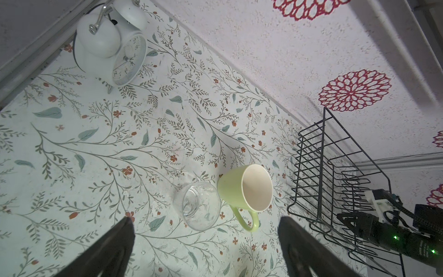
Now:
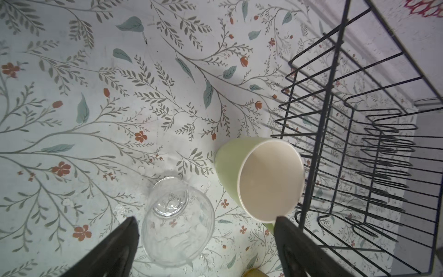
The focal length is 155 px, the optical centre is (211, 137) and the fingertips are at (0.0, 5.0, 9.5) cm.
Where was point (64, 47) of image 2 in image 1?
[143, 106]
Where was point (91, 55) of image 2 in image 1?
[155, 111]
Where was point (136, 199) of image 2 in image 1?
[165, 199]
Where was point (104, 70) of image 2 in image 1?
[160, 119]
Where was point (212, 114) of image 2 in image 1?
[215, 151]
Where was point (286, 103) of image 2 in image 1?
[260, 151]
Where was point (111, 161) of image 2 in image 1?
[155, 170]
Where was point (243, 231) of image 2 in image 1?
[235, 242]
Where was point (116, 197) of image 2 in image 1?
[154, 195]
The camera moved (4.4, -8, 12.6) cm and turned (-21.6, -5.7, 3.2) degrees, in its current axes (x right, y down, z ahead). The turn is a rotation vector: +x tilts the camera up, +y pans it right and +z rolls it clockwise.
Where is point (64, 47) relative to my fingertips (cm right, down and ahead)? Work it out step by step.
Match in image 1: (143, 106)
Lens distortion: small
Corrected for the turn = (143, 106) rotated by (21.6, 5.7, -3.2) degrees = (148, 44)
Shift in x = 148 − 64 = 84 px
Pixels from centre = 148 − 211 = -63 px
Depth = (focal length × move right − pixels from centre × move ahead) / shift = (155 × 4.4 − (-63) × 12.6) / 84 = (682 − (-793.8)) / 84 = 1475.8 / 84 = 17.6 cm
Right of the camera ≈ -16.6 cm
Down from the camera ≈ -9.6 cm
Offset = (right, down, depth) − fingertips = (-16.6, -9.6, 17.6) − (0.0, 5.0, 9.5) = (-16.6, -14.6, 8.1) cm
Between the fingers? no
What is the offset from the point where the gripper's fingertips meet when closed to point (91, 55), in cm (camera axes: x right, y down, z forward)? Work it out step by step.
Match in image 1: (155, 111)
Lens distortion: small
Corrected for the turn = (155, 111) rotated by (21.6, 5.7, -3.2) degrees = (162, 49)
Shift in x = 162 − 91 = 71 px
Pixels from centre = 162 − 211 = -49 px
Depth = (focal length × move right − pixels from centre × move ahead) / shift = (155 × 4.4 − (-49) × 12.6) / 71 = (682 − (-617.4)) / 71 = 1299.4 / 71 = 18.3 cm
Right of the camera ≈ -14.1 cm
Down from the camera ≈ -9.1 cm
Offset = (right, down, depth) − fingertips = (-14.1, -9.1, 18.3) − (0.0, 5.0, 9.5) = (-14.1, -14.1, 8.8) cm
Between the fingers? no
